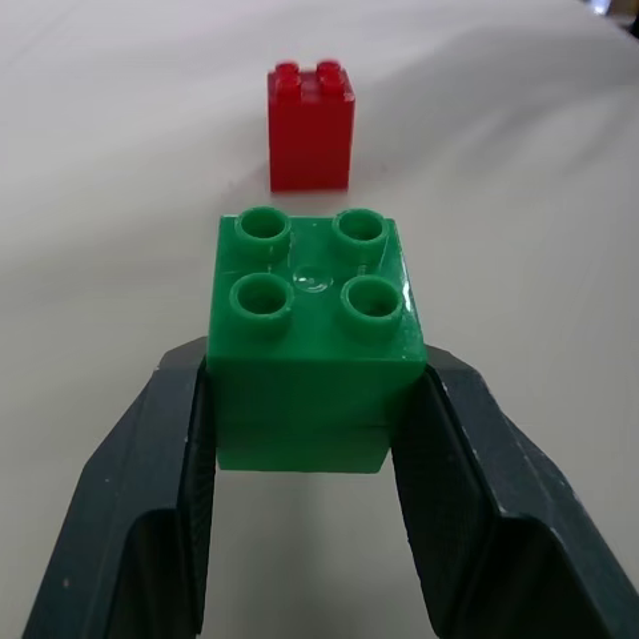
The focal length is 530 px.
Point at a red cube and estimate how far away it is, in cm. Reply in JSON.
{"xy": [309, 123], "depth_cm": 20.7}
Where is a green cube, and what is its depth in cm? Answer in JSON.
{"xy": [314, 349], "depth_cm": 7.8}
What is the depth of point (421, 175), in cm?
22.7
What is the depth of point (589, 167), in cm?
22.3
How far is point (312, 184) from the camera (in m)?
0.224
